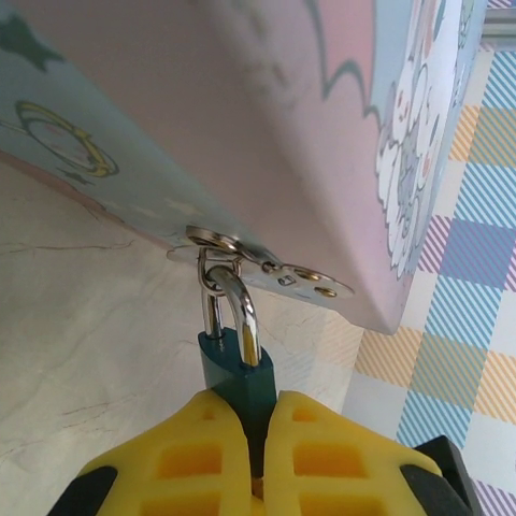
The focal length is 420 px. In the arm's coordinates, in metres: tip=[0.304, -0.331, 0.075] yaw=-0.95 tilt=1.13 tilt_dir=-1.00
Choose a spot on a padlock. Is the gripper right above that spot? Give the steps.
Padlock: pixel (241, 378)
Spot straight below the gripper: (69, 348)
Error right in the image ≈ -0.006 m, ignoring height (the point only appears right of the landing spot because of the viewpoint)
Error up in the image ≈ 0.017 m, ignoring height (the point only appears below the landing spot because of the viewpoint)
Image right, in the arm's axes = (cos(yaw), sin(yaw)) = (cos(-0.95), sin(-0.95)) = (0.582, -0.813)
Image up, in the arm's axes = (-sin(yaw), cos(yaw)) = (0.813, 0.582)
Move = error right × image right + error up × image up = -0.006 × (0.582, -0.813) + 0.017 × (0.813, 0.582) = (0.010, 0.015) m
New position = tip + move = (0.304, -0.331) + (0.010, 0.015) = (0.314, -0.316) m
Length of the move = √(0.010² + 0.015²) = 0.018 m
Lined up (within 0.02 m)? 0.018 < 0.02, so yes
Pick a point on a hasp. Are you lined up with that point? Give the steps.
Hasp: pixel (286, 274)
Spot straight below the gripper: (69, 348)
Error right in the image ≈ 0.020 m
Error up in the image ≈ 0.025 m
Image right, in the arm's axes = (cos(yaw), sin(yaw)) = (cos(-0.95), sin(-0.95)) = (0.582, -0.813)
Image up, in the arm's axes = (-sin(yaw), cos(yaw)) = (0.813, 0.582)
Move = error right × image right + error up × image up = 0.020 × (0.582, -0.813) + 0.025 × (0.813, 0.582) = (0.032, -0.002) m
New position = tip + move = (0.304, -0.331) + (0.032, -0.002) = (0.336, -0.333) m
Length of the move = √(0.032² + (-0.002)²) = 0.032 m
Lined up (within 0.02 m)? 0.032 ≥ 0.02, so no
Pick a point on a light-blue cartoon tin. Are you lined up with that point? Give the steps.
Light-blue cartoon tin: pixel (270, 129)
Spot straight below the gripper: (69, 348)
Error right in the image ≈ -0.015 m, ignoring height (the point only appears right of the landing spot because of the viewpoint)
Error up in the image ≈ 0.066 m
Image right, in the arm's axes = (cos(yaw), sin(yaw)) = (cos(-0.95), sin(-0.95)) = (0.582, -0.813)
Image up, in the arm's axes = (-sin(yaw), cos(yaw)) = (0.813, 0.582)
Move = error right × image right + error up × image up = -0.015 × (0.582, -0.813) + 0.066 × (0.813, 0.582) = (0.045, 0.051) m
New position = tip + move = (0.304, -0.331) + (0.045, 0.051) = (0.349, -0.280) m
Length of the move = √(0.045² + 0.051²) = 0.068 m
Lined up (within 0.02 m)? 0.068 ≥ 0.02, so no
